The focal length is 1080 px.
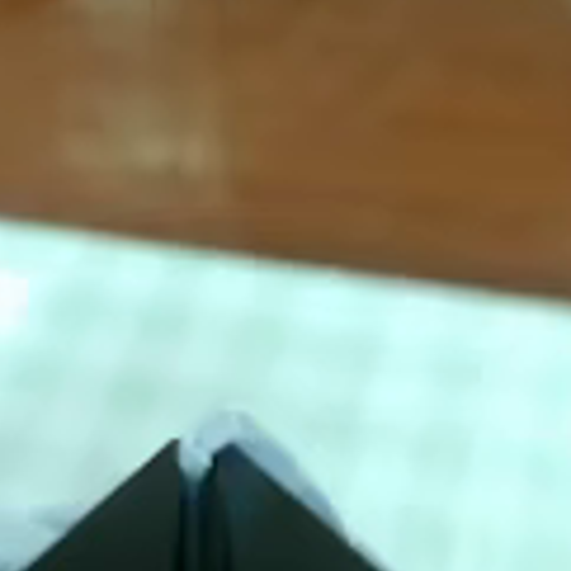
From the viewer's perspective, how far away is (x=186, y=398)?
0.793 meters

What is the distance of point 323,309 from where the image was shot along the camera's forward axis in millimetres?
842

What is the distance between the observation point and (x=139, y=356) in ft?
2.689

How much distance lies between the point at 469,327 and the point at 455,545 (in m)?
0.180

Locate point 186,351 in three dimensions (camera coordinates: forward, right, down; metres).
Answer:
(0.820, -0.075, 0.050)

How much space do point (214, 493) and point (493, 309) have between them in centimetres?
69.1

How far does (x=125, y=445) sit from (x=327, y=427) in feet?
0.477

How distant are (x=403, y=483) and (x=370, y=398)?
71 millimetres

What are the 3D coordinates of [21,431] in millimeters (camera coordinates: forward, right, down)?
(782, -194, 108)

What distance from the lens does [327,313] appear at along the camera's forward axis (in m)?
0.838

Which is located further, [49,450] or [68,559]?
[49,450]

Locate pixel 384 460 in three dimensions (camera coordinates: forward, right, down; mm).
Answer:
(756, 67, 120)

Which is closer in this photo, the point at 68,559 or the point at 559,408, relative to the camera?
the point at 68,559

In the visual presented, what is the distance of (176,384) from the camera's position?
80.1 centimetres

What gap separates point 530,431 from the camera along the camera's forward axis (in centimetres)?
76.8

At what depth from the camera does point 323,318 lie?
835 millimetres

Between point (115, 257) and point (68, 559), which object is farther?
point (115, 257)

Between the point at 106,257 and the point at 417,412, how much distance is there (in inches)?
11.33

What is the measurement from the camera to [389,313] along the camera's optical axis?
83.8 cm

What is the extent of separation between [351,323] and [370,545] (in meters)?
0.180

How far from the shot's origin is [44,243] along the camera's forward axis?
0.899 meters
